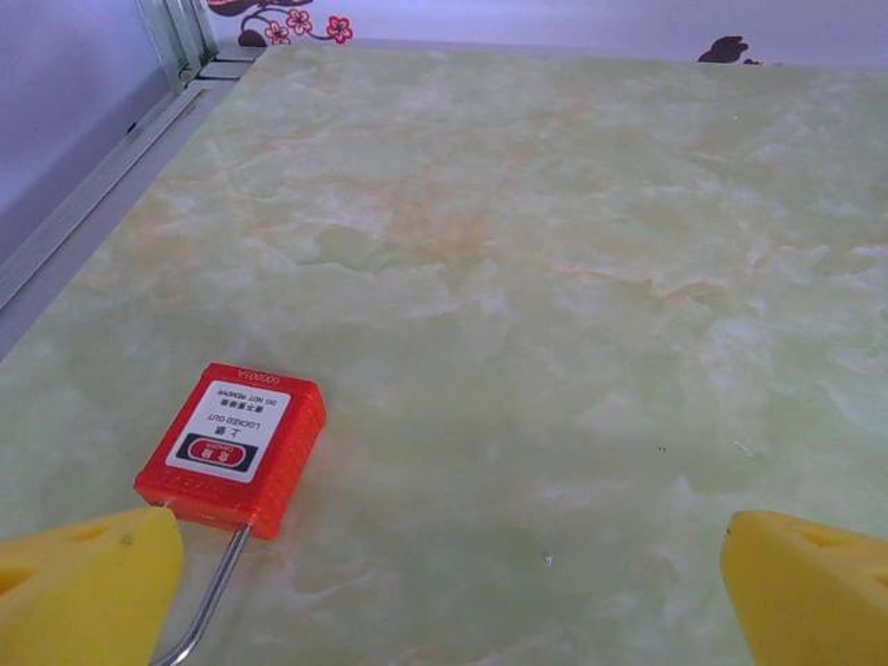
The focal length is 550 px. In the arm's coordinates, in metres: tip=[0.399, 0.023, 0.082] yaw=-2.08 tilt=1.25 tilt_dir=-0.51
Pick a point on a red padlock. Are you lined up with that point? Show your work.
Red padlock: pixel (233, 448)
Going straight down, the gripper lands at: (452, 615)
Offset right in the image ≈ -0.064 m
Offset up in the image ≈ 0.038 m
Image right, in the arm's axes = (cos(yaw), sin(yaw)) = (cos(-2.08), sin(-2.08)) = (-0.487, -0.873)
Image up, in the arm's axes = (-sin(yaw), cos(yaw)) = (0.873, -0.487)
Move = offset right × image right + offset up × image up = -0.064 × (-0.487, -0.873) + 0.038 × (0.873, -0.487) = (0.064, 0.037) m
Goal = tip + move = (0.399, 0.023) + (0.064, 0.037) = (0.463, 0.060) m
Distance to move = √(0.064² + 0.037²) = 0.074 m
Lined up (within 0.02 m)? 0.074 ≥ 0.02, so no
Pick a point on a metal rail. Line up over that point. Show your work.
Metal rail: pixel (97, 208)
Going straight down, the gripper lands at: (452, 615)
Offset right in the image ≈ -0.185 m
Offset up in the image ≈ 0.191 m
Image right, in the arm's axes = (cos(yaw), sin(yaw)) = (cos(-2.08), sin(-2.08)) = (-0.487, -0.873)
Image up, in the arm's axes = (-sin(yaw), cos(yaw)) = (0.873, -0.487)
Move = offset right × image right + offset up × image up = -0.185 × (-0.487, -0.873) + 0.191 × (0.873, -0.487) = (0.257, 0.068) m
Goal = tip + move = (0.399, 0.023) + (0.257, 0.068) = (0.656, 0.091) m
Distance to move = √(0.257² + 0.068²) = 0.266 m
Lined up before moving (within 0.02 m)? 0.266 ≥ 0.02, so no
